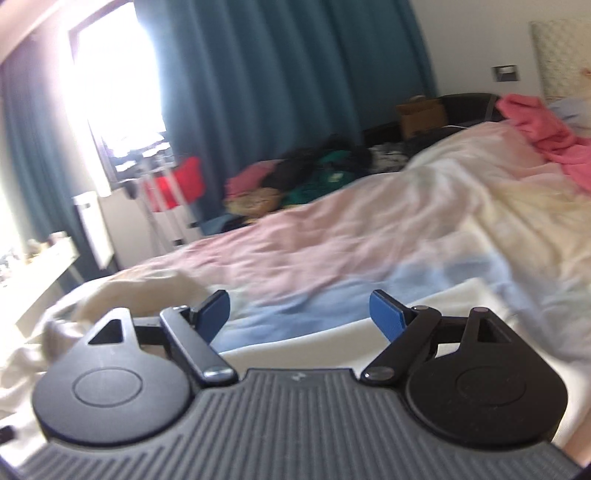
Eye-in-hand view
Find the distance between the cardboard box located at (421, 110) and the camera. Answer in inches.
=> 50.6 in
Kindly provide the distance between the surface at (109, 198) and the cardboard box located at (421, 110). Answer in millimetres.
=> 2018 mm
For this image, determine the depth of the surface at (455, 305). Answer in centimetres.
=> 26.2 cm
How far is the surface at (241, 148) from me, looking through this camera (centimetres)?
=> 154.4 cm
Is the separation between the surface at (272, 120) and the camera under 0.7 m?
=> nope
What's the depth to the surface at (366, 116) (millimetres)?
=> 1581 mm
